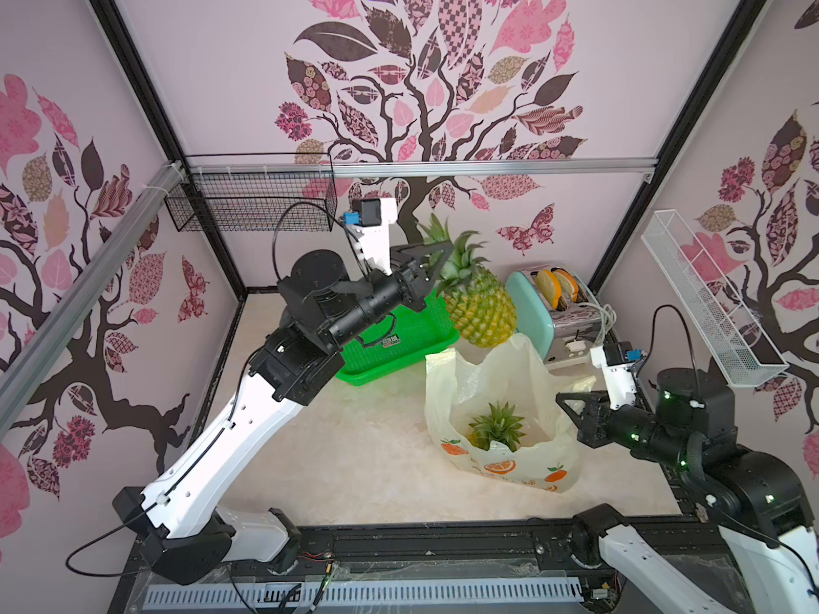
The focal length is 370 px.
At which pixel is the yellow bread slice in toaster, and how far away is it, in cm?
(548, 283), 96.5 cm
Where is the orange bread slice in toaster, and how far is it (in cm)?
(569, 284), 96.6 cm
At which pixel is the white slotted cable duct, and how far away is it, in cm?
(301, 594), 71.1 cm
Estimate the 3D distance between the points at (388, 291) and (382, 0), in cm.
62.3
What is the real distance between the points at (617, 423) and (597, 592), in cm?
47.7
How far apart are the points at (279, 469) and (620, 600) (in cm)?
74.5
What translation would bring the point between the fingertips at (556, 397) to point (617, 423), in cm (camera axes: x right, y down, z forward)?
3.8, 1.4, -11.0
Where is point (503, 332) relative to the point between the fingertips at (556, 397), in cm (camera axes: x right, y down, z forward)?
-10.0, -10.9, -5.0
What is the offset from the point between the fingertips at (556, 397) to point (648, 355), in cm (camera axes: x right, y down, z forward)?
7.5, -8.0, -11.7
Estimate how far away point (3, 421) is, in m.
0.491
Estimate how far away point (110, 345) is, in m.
0.724
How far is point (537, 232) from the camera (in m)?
1.124
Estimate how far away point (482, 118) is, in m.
0.874
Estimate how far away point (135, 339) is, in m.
0.781
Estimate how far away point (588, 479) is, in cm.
84.6
